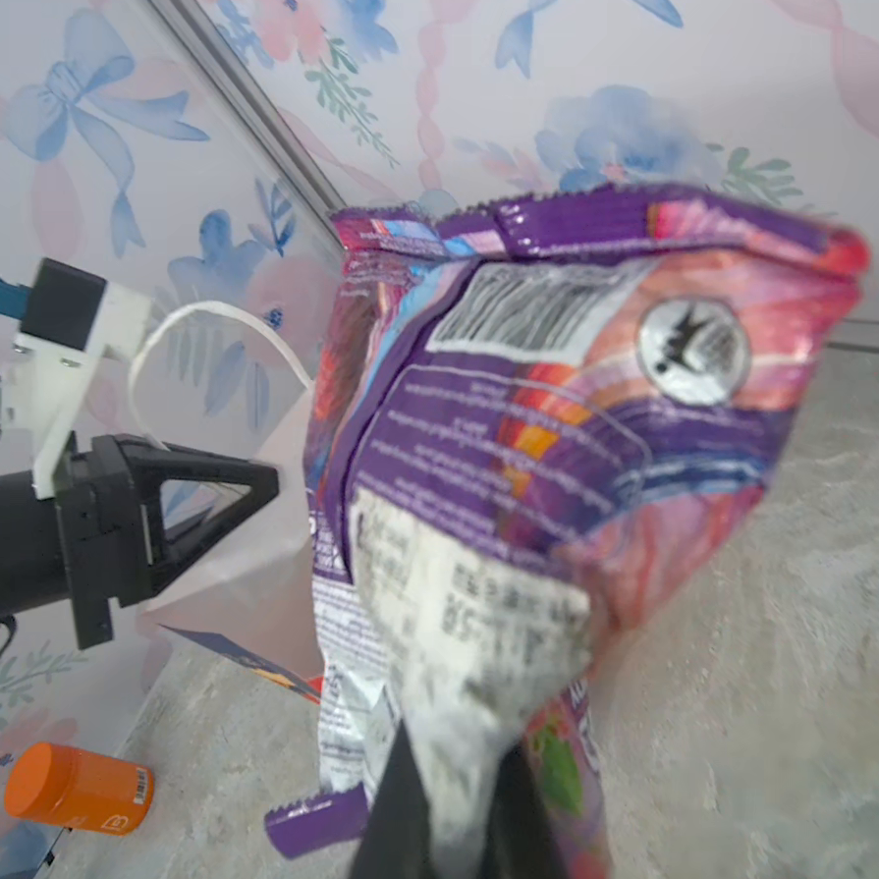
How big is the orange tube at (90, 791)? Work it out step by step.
True span ~ 11.7 cm
Endpoints: (9, 775), (151, 804)
Span in the image = sqrt((151 - 9)**2 + (804 - 775)**2) = 145 px
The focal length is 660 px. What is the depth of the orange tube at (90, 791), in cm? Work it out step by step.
Depth = focal length * true span / span in the image = 660 * 11.7 / 145 = 53.3 cm
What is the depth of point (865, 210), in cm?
47.2
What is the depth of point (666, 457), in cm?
7.1
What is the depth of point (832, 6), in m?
0.383
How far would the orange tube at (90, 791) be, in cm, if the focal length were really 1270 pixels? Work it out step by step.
Depth = focal length * true span / span in the image = 1270 * 11.7 / 145 = 102.5 cm
